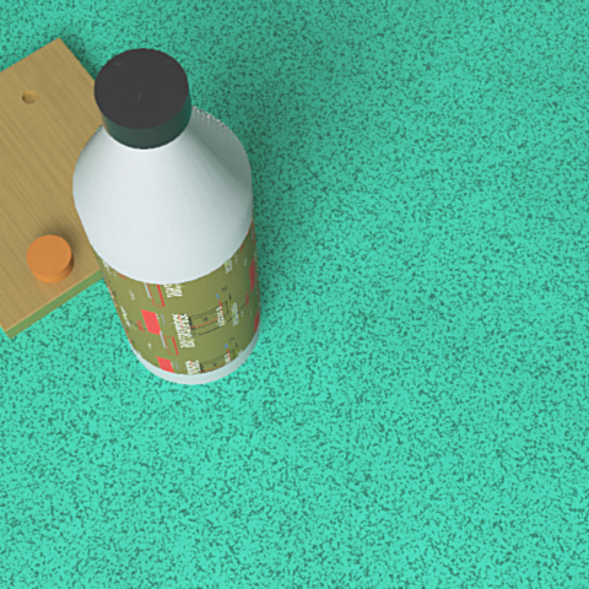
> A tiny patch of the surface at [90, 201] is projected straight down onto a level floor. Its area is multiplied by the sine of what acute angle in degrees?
26
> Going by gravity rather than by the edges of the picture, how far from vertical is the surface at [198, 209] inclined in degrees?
26
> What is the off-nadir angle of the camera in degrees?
22
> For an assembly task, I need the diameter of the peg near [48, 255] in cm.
2
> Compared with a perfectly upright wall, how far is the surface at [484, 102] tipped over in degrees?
90
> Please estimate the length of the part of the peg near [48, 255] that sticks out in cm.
1
